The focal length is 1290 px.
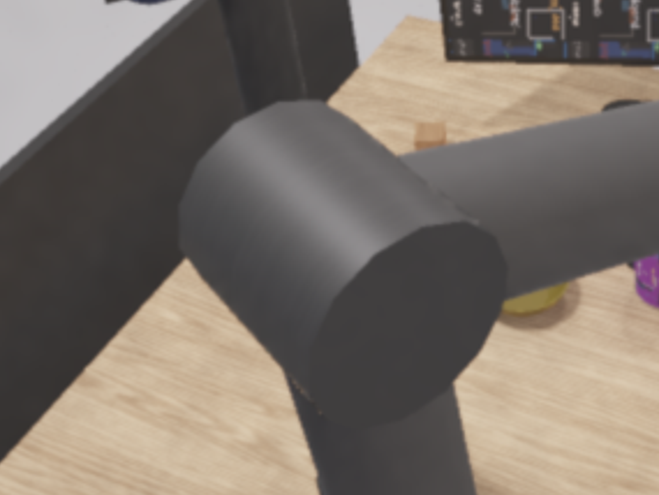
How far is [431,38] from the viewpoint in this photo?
1.773 metres

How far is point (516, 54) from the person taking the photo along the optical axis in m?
1.481

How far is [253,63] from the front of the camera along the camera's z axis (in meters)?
0.751

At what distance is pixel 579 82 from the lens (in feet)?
5.426

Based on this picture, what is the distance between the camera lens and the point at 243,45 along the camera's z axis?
74.4cm

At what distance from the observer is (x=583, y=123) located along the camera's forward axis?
66.9 cm

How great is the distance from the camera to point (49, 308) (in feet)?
4.917
